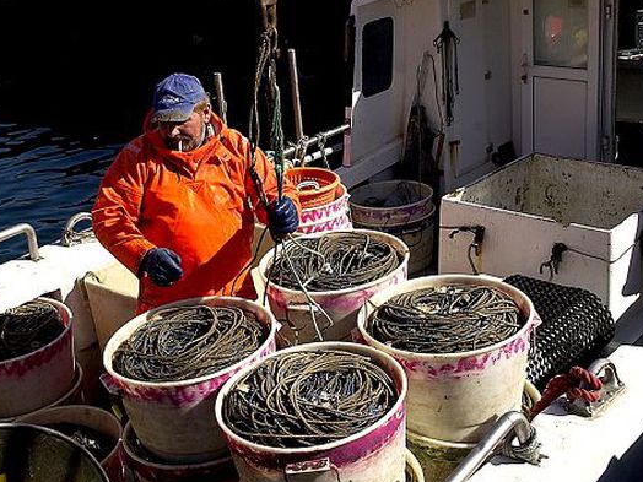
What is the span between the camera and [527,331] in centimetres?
398

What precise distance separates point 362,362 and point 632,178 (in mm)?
3617

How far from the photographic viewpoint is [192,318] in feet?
14.3

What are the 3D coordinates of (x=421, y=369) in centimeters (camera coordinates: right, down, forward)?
(42, 54, 384)

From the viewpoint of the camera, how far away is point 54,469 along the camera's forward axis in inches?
136

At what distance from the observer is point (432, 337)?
3.92 metres

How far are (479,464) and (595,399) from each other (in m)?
0.87

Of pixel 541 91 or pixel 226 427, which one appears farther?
pixel 541 91

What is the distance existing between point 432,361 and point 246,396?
30.6 inches

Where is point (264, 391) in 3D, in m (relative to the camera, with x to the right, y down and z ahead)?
(-0.23, 0.60, 3.66)

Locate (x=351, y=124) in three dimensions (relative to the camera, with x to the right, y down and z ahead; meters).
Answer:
(0.24, -0.94, 7.44)

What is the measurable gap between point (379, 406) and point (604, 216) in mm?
3914

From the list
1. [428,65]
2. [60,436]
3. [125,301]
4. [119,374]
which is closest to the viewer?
[60,436]

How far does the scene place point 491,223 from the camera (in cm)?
607

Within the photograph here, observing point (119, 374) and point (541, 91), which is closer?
point (119, 374)

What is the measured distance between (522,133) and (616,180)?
1366 mm

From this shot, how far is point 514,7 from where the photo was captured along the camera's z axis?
7.62 meters

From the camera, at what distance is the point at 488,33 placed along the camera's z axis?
297 inches

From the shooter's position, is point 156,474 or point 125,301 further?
point 125,301

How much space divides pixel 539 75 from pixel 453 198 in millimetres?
1791

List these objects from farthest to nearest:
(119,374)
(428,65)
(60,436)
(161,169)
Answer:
(428,65), (161,169), (119,374), (60,436)

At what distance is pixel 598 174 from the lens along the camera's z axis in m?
6.82

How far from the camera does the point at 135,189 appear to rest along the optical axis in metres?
4.78
